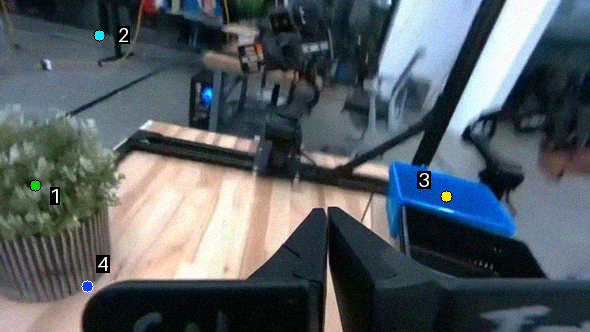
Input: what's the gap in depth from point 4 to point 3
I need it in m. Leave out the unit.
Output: 0.07
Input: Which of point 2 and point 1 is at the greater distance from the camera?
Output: point 2
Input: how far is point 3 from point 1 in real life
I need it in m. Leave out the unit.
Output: 0.54
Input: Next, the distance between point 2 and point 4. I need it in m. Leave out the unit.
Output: 5.35
